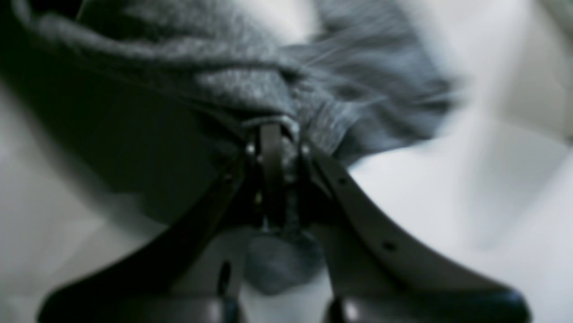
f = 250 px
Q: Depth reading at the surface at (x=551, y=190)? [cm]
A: 27.3 centimeters
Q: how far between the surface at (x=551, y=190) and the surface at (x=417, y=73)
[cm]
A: 21.8 centimeters
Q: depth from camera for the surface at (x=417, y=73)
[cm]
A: 22.5 centimeters
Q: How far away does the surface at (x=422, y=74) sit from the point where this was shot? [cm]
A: 22.7 centimeters
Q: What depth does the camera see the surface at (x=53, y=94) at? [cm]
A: 14.1 centimeters
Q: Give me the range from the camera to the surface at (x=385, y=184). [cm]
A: 20.7 centimeters
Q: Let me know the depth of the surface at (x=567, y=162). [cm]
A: 29.2 centimeters
